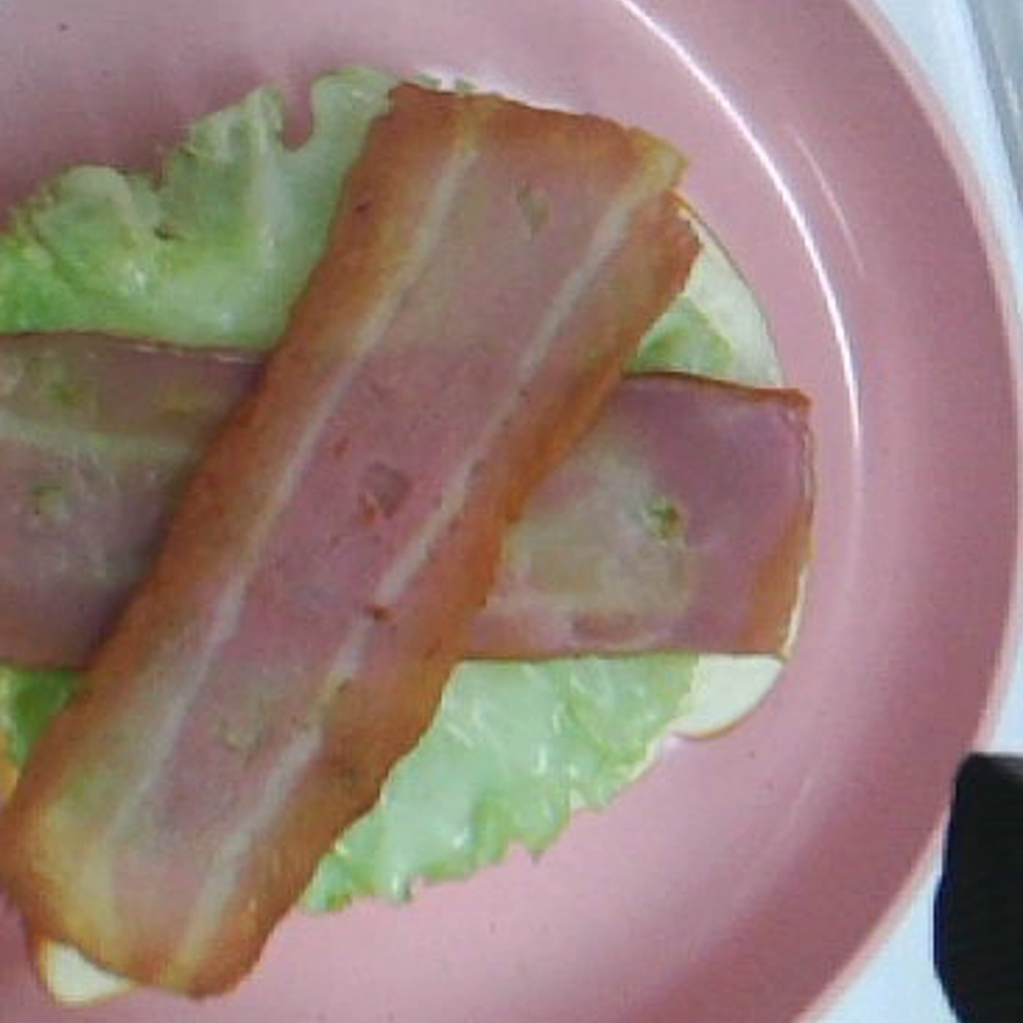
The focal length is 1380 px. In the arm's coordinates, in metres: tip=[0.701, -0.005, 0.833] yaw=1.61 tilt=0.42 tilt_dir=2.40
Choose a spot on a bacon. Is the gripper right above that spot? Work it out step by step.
Bacon: at (512, 238)
Spot straight below the gripper: (239, 707)
Offset right in the picture: about 0.036 m
Offset up in the picture: about 0.063 m
Picture right, in the arm's axes = (cos(yaw), sin(yaw)) = (cos(1.61), sin(1.61)) = (-0.039, 0.999)
Picture up, in the arm's axes = (-sin(yaw), cos(yaw)) = (-0.999, -0.039)
Move = offset right * picture right + offset up * picture up = 0.036 * (-0.039, 0.999) + 0.063 * (-0.999, -0.039) = (-0.064, 0.034) m
New position = tip + move = (0.701, -0.005) + (-0.064, 0.034) = (0.637, 0.029) m
Length of the move = sqrt((-0.064)^2 + 0.034^2) = 0.072 m
Lined up (within 0.02 m)? 0.072 >= 0.02, so no
